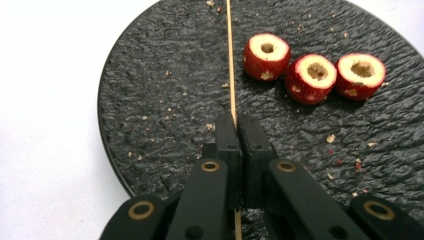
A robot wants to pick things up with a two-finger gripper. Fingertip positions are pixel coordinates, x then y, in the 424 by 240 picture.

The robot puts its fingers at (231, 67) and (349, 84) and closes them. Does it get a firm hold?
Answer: No

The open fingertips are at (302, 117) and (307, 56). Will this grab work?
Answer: Yes

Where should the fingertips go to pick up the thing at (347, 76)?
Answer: [[280, 126], [295, 35]]

